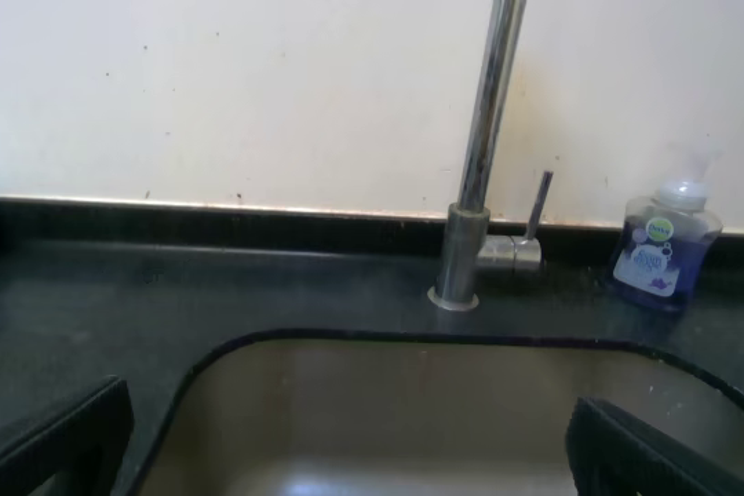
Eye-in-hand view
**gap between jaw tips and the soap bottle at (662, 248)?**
44.9 centimeters

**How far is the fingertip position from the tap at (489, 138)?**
31.8 centimeters

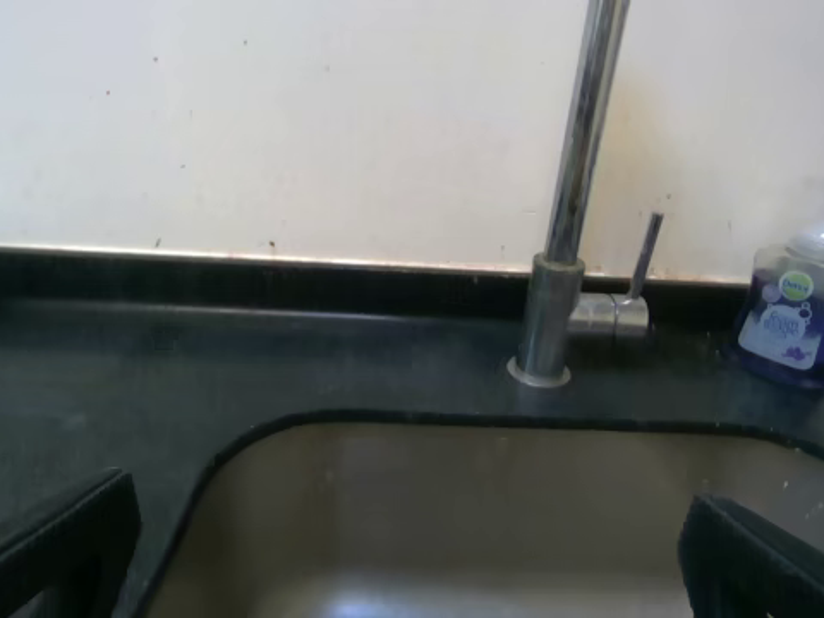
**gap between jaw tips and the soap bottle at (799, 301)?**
44.7 centimeters

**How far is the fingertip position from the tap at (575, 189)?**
31.8 centimeters

